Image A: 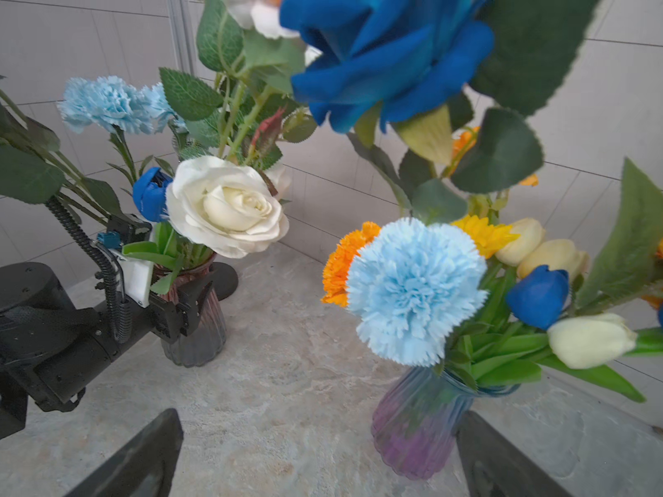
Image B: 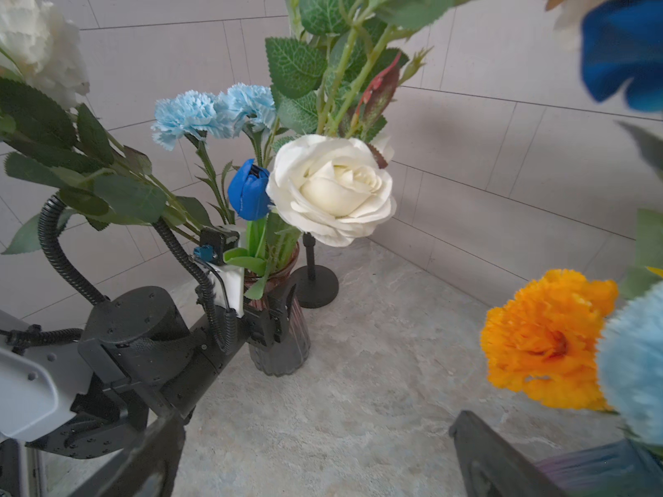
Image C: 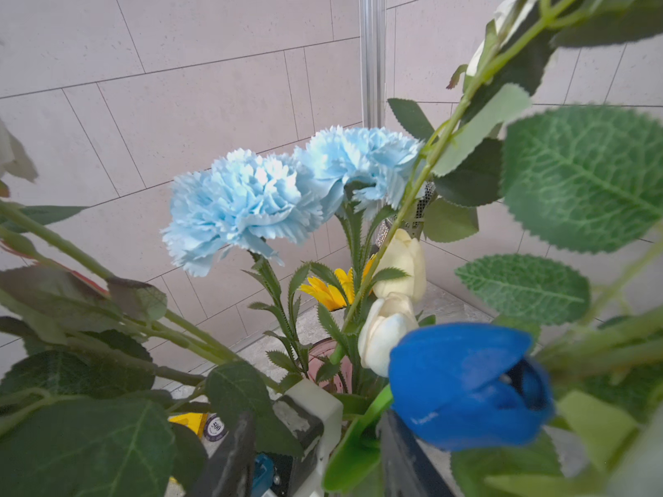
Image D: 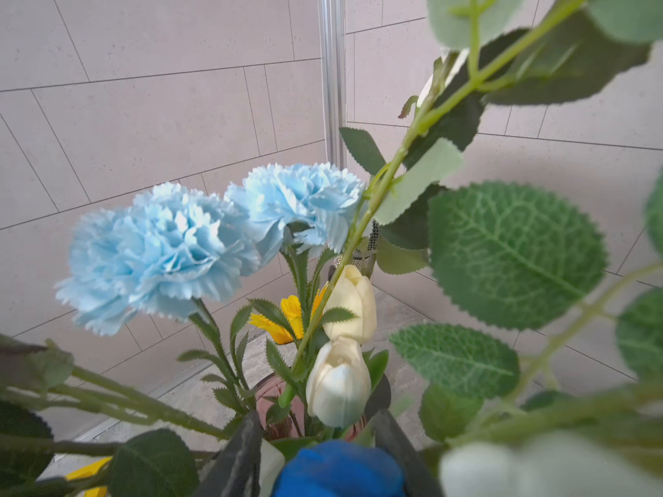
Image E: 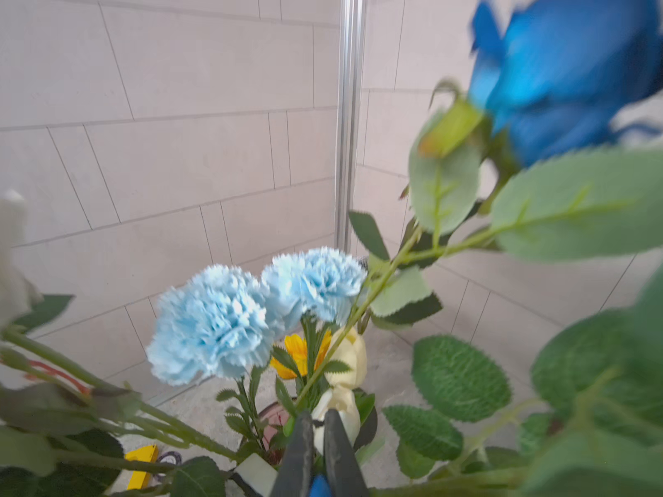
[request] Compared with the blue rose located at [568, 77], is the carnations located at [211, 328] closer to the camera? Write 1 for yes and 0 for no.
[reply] 0
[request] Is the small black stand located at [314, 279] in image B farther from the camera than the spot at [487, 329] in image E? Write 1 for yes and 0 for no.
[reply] 1
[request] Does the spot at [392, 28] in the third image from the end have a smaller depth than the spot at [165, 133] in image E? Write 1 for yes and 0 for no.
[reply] 0
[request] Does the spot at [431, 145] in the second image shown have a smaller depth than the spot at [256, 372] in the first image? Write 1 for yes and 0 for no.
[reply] 0
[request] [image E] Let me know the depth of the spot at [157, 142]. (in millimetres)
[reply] Approximately 416 mm.
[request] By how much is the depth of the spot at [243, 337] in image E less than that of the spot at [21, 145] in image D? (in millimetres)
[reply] 188 mm.
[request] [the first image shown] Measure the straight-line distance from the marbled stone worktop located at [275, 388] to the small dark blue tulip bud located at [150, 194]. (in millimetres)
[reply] Approximately 348 mm.
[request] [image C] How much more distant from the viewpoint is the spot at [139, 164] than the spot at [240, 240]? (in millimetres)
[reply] Approximately 295 mm.
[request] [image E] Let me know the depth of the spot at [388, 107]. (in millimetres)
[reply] Approximately 532 mm.
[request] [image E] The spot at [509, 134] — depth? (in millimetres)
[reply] Approximately 101 mm.
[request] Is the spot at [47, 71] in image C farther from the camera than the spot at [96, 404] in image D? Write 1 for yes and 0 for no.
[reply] 1
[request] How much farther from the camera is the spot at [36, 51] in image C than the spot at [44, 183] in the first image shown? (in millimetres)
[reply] 100 mm.
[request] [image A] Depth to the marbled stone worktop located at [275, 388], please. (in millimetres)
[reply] Approximately 444 mm.
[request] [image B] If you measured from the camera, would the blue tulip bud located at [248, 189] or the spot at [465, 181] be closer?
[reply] The blue tulip bud located at [248, 189].
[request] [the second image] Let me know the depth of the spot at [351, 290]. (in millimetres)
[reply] Approximately 600 mm.
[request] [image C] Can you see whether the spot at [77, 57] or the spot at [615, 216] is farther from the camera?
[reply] The spot at [77, 57].
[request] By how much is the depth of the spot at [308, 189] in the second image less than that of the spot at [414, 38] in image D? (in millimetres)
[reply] 261 mm.
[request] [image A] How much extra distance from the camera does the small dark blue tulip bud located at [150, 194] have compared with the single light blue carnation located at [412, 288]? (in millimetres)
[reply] Approximately 76 mm.
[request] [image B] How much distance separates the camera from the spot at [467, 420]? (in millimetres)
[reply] Approximately 89 mm.
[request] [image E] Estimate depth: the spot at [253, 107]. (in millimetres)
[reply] Approximately 484 mm.
